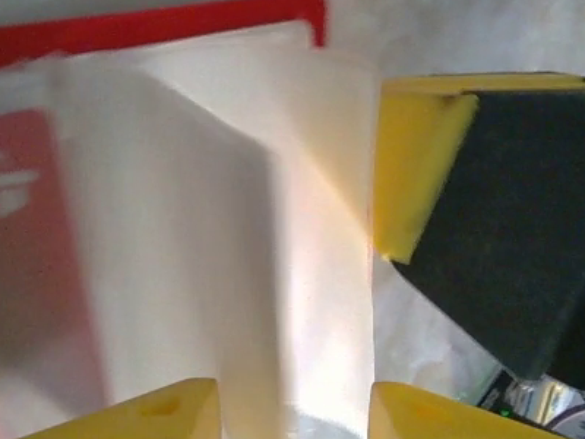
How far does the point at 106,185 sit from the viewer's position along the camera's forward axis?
0.364 feet

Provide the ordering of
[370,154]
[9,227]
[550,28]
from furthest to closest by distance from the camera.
[550,28], [370,154], [9,227]

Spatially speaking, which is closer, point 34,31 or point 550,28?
point 34,31

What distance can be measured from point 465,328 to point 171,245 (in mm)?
64

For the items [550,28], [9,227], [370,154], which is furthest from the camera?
[550,28]

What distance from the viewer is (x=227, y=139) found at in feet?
0.419

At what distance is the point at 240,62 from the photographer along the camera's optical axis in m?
0.135

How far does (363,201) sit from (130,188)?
0.154ft

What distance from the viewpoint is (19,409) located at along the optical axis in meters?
0.103

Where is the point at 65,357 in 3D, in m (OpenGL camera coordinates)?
(-0.043, -0.026, -0.108)

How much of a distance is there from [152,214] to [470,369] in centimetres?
30.7

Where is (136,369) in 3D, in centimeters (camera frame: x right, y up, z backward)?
(-3.4, -3.3, -12.8)

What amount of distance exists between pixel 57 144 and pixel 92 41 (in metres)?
0.022

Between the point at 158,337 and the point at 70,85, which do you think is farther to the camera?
the point at 158,337

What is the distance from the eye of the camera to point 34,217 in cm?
9.5

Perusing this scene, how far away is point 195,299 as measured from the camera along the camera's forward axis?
0.133m

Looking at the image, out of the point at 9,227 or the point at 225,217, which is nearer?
the point at 9,227

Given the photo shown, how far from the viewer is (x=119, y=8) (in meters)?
0.108

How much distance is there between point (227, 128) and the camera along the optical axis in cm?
13.0

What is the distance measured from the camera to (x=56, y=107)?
0.319 feet

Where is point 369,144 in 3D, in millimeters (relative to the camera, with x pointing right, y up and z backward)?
(15, 15, -114)

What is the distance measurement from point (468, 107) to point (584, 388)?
0.061 metres
